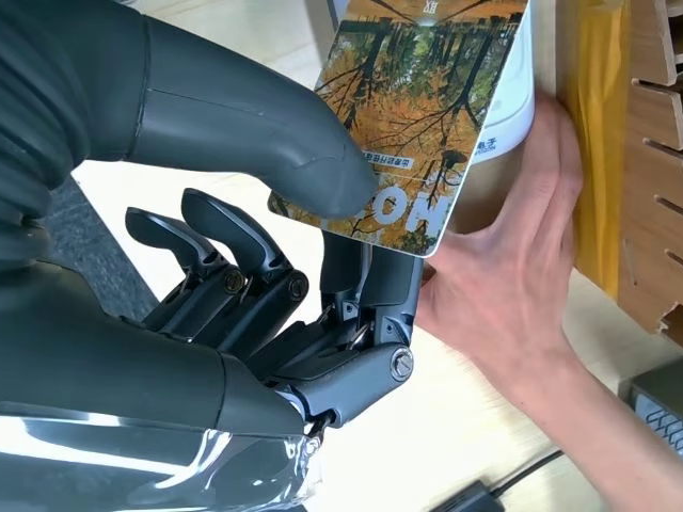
Can you tell me whether the surface at (498, 192) or the surface at (514, 274) is closer to the camera? Use a full sentence. -> Depth-wise, of the surface at (498, 192) and the surface at (514, 274), the nearer is the surface at (514, 274).
Tell me how far into the scene the surface at (207, 26) sits, measured from the camera. (Unit: centimetres) Roughly is fine. Use a full sentence. -> From where the picture was taken, the surface at (207, 26) is about 22 cm away.
Could you estimate how far the surface at (257, 53) is from the camera? (Unit: centimetres) Roughly is fine. Use a full sentence. -> The distance between the lens and the surface at (257, 53) is 23 cm.
The surface at (647, 409) — depth? (Unit: centimetres) Roughly is fine. Use a full sentence. -> From the viewpoint of this photo, the surface at (647, 409) is 39 cm away.
Is it the case that the surface at (512, 283) is closer to the camera than the surface at (491, 177)? -> Yes
